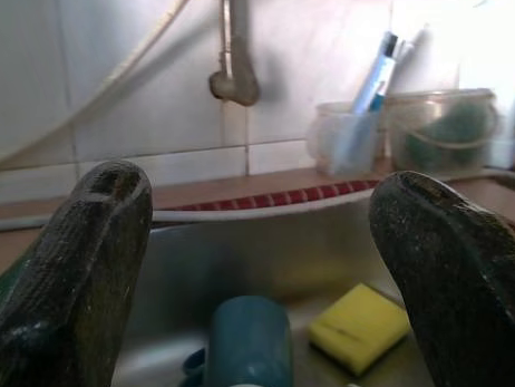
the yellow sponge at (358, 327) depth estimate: 17.7 in
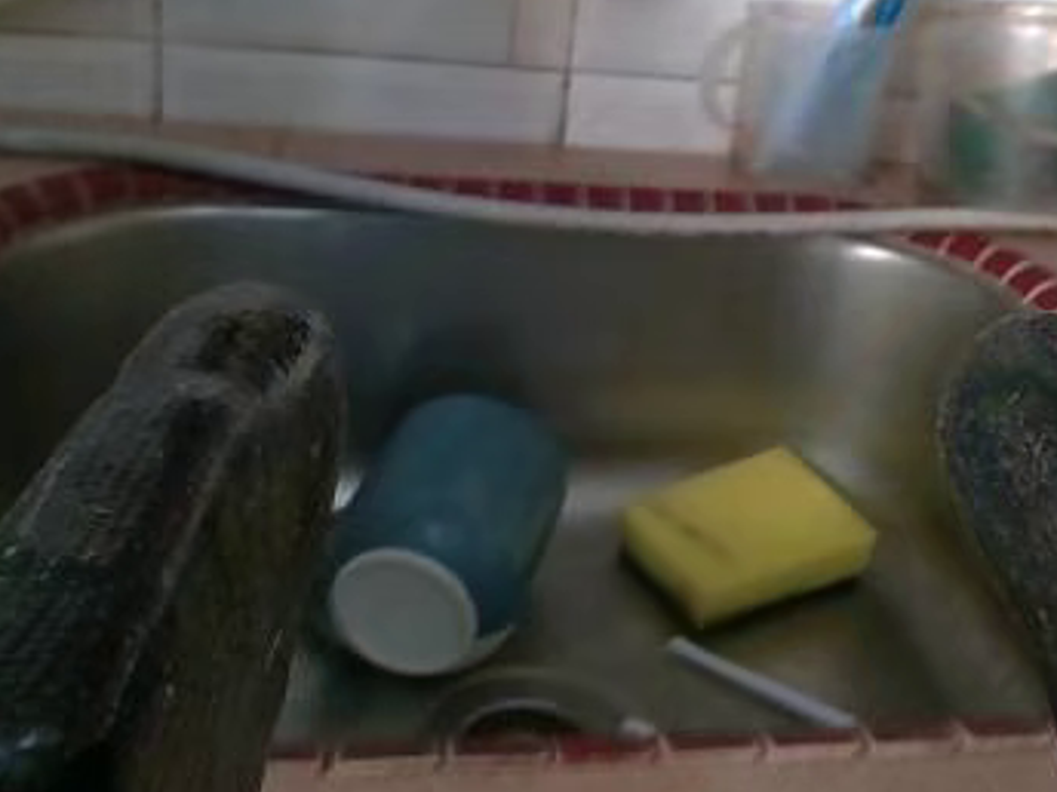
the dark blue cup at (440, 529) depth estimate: 17.2 in
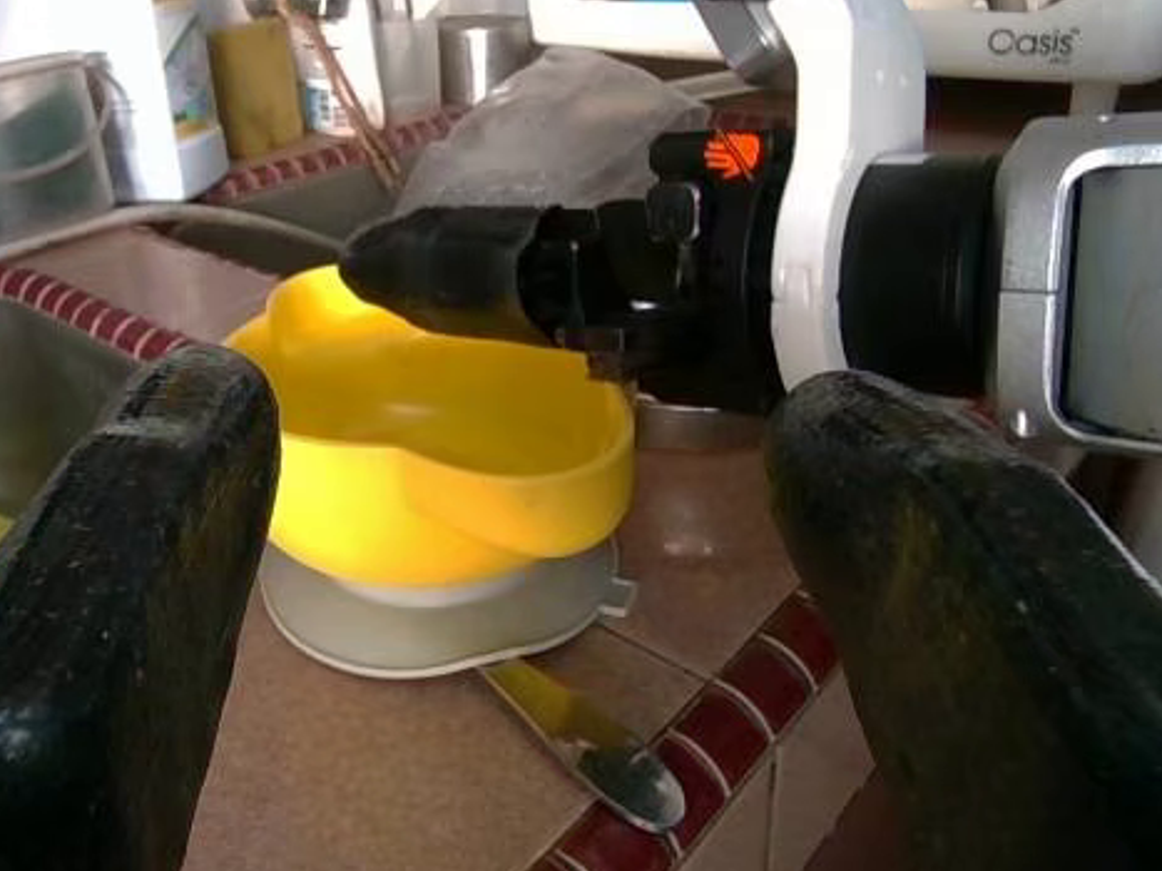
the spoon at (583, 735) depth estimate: 8.3 in
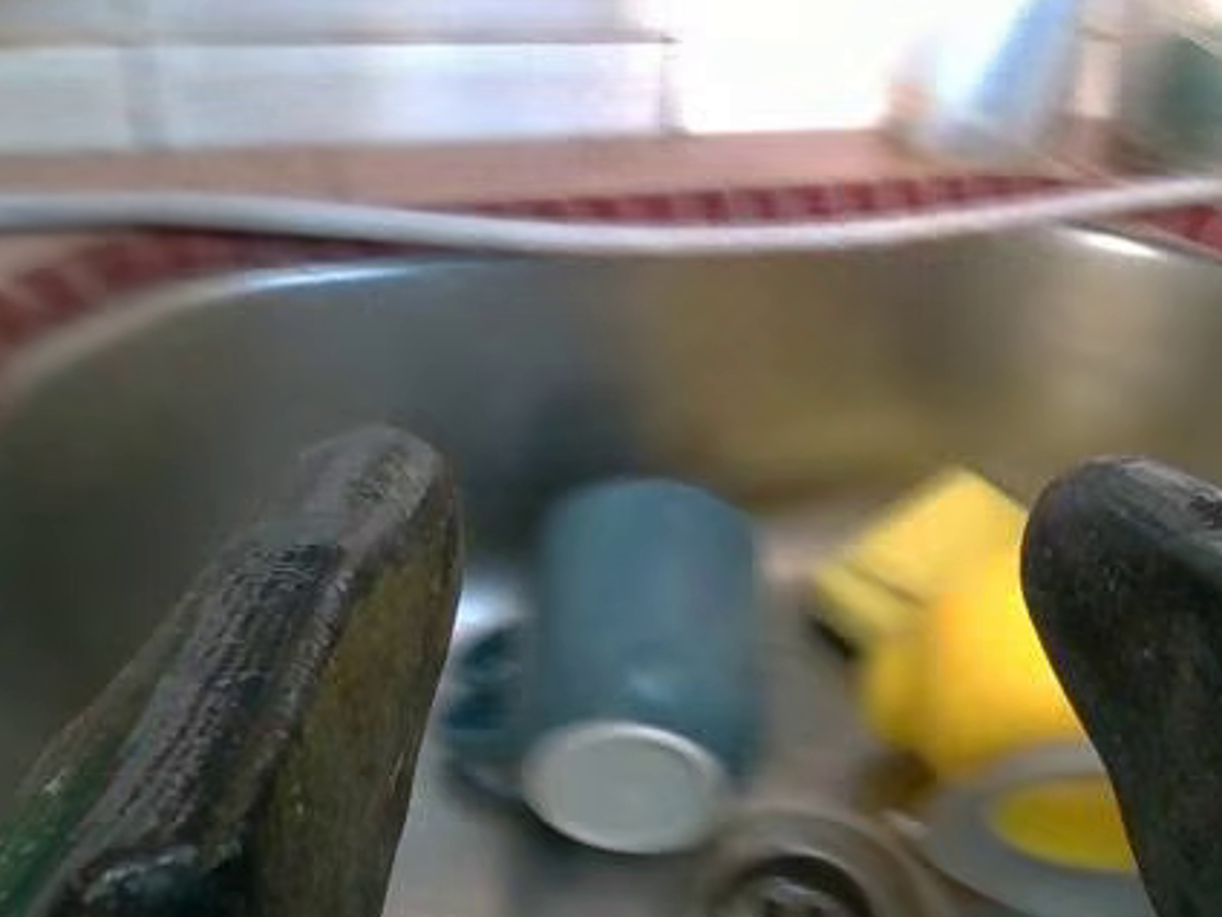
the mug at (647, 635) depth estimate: 12.8 in
